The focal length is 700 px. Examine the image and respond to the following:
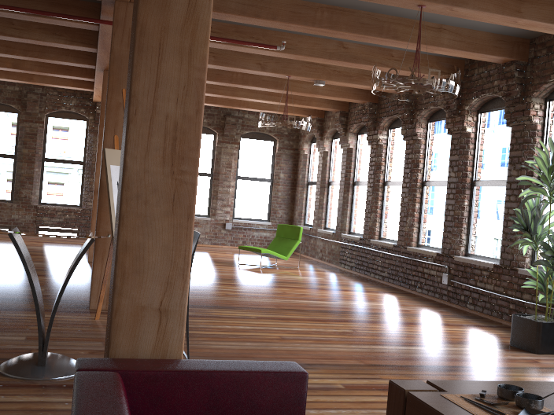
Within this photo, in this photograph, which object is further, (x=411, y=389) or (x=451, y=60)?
(x=451, y=60)

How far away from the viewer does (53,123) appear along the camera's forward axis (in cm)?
1577

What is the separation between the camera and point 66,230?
4723 millimetres

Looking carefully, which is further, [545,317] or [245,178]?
[245,178]

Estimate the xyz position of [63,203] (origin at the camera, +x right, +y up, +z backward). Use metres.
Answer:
(-4.83, 0.08, -15.84)

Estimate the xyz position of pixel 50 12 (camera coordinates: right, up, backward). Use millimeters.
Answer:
(-2433, 2104, -7537)

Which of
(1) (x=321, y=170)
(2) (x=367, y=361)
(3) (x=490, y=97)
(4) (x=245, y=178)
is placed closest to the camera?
(2) (x=367, y=361)

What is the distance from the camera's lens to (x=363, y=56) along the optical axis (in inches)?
362

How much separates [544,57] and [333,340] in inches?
163

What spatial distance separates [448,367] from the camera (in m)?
5.67

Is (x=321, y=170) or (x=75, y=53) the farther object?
(x=321, y=170)

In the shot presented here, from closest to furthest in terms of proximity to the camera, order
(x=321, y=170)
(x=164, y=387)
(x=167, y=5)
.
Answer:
(x=164, y=387) < (x=167, y=5) < (x=321, y=170)

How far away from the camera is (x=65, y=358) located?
465 centimetres

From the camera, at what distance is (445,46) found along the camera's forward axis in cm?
788

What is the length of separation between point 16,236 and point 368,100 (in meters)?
8.77

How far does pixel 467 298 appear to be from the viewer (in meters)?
9.14

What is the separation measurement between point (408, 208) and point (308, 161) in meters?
5.86

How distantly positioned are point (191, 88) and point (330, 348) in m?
3.78

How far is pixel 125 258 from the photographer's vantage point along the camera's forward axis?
2702 millimetres

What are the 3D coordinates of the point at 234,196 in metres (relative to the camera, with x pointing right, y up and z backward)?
(-1.03, 0.27, -16.79)

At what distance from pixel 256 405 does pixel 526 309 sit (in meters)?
6.06

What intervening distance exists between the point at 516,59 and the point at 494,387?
612 centimetres

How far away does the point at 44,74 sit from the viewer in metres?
12.5
